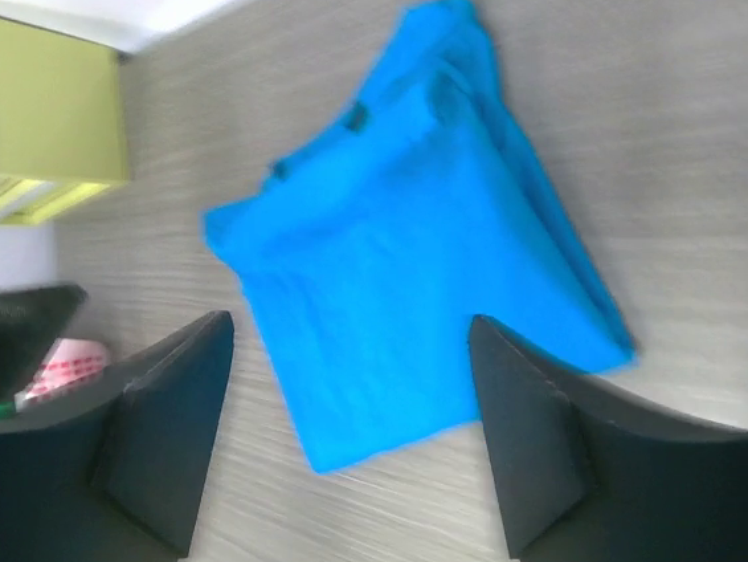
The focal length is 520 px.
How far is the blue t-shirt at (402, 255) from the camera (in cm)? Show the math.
True span ≈ 20.3 cm
Edge pixels: (338, 117), (478, 417)
Span in the image = √((478 - 338)² + (417 - 117)²) = 331 px
Depth = focal length × true span / span in the image = 520 × 20.3 / 331 = 31.9 cm
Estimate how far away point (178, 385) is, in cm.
10.5
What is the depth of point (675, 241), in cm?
23.4
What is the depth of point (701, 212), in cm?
22.7
